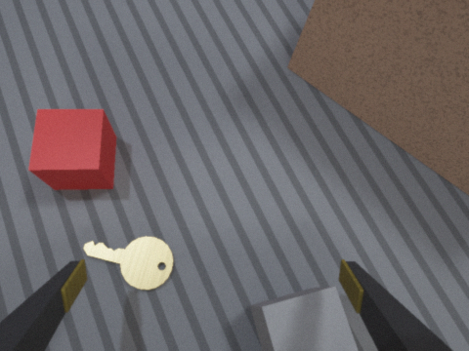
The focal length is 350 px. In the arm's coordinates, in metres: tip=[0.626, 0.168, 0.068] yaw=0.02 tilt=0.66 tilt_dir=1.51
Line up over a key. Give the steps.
Key: pixel (138, 260)
Where the gripper would land, going straight down: (207, 276)
Offset right in the image ≈ -0.034 m
Offset up in the image ≈ 0.007 m
Image right, in the arm's axes = (cos(yaw), sin(yaw)) = (cos(0.02), sin(0.02)) = (1.000, 0.020)
Image up, in the arm's axes = (-sin(yaw), cos(yaw)) = (-0.020, 1.000)
Move = offset right × image right + offset up × image up = -0.034 × (1.000, 0.020) + 0.007 × (-0.020, 1.000) = (-0.034, 0.006) m
New position = tip + move = (0.626, 0.168) + (-0.034, 0.006) = (0.592, 0.174) m
Length of the move = √((-0.034)² + 0.006²) = 0.035 m
Lined up before the move (within 0.02 m)? 0.035 ≥ 0.02, so no
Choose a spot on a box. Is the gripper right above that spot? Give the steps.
Box: pixel (431, 83)
Where the gripper would land, going straight down: (207, 276)
Offset right in the image ≈ 0.096 m
Offset up in the image ≈ 0.080 m
Image right, in the arm's axes = (cos(yaw), sin(yaw)) = (cos(0.02), sin(0.02)) = (1.000, 0.020)
Image up, in the arm's axes = (-sin(yaw), cos(yaw)) = (-0.020, 1.000)
Move = offset right × image right + offset up × image up = 0.096 × (1.000, 0.020) + 0.080 × (-0.020, 1.000) = (0.094, 0.082) m
New position = tip + move = (0.626, 0.168) + (0.094, 0.082) = (0.720, 0.250) m
Length of the move = √(0.094² + 0.082²) = 0.125 m
Lined up (within 0.02 m)? 0.125 ≥ 0.02, so no
